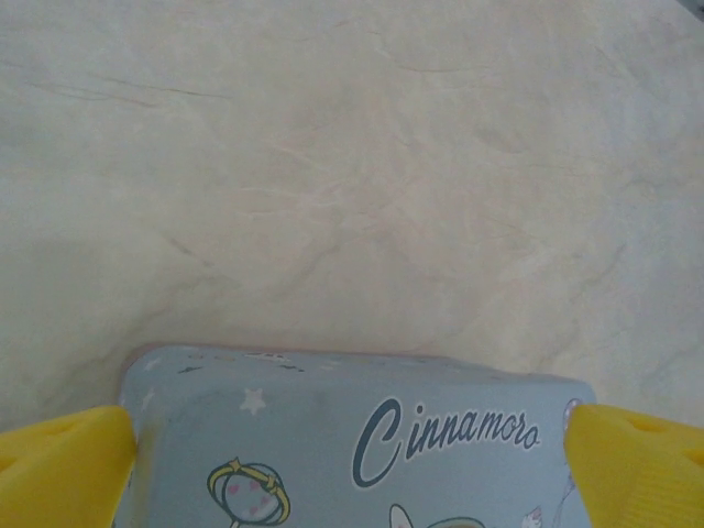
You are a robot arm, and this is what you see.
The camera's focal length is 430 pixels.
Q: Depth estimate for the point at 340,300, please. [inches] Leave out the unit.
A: 7.8
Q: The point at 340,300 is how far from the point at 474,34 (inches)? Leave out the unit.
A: 7.1
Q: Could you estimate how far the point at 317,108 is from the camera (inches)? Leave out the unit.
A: 7.6
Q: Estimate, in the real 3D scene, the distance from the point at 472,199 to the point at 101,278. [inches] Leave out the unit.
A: 7.6
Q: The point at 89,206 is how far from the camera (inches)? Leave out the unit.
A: 5.6
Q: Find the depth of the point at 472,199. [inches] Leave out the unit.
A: 9.8
